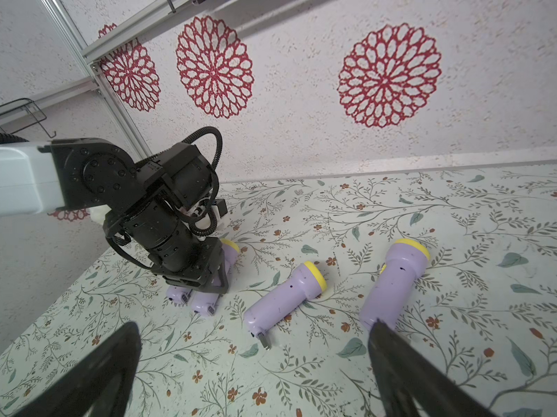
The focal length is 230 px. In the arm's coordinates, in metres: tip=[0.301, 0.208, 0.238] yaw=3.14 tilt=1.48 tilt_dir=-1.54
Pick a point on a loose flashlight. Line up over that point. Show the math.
Loose flashlight: at (285, 300)
Spot straight below the gripper: below the image
Offset right in the image ≈ -0.029 m
Offset up in the image ≈ 0.154 m
Image right, in the arm's axes = (cos(yaw), sin(yaw)) = (cos(3.14), sin(3.14)) = (-1.000, 0.002)
Image up, in the arm's axes = (-sin(yaw), cos(yaw)) = (-0.002, -1.000)
Move = offset right · image right + offset up · image up = -0.029 · (-1.000, 0.002) + 0.154 · (-0.002, -1.000) = (0.029, -0.154) m
Target = tip + move = (0.301, 0.208) + (0.029, -0.154) = (0.330, 0.054) m
Distance to move = √(0.029² + (-0.154)²) = 0.157 m
Lined up before moving (within 0.02 m)? 0.157 ≥ 0.02, so no
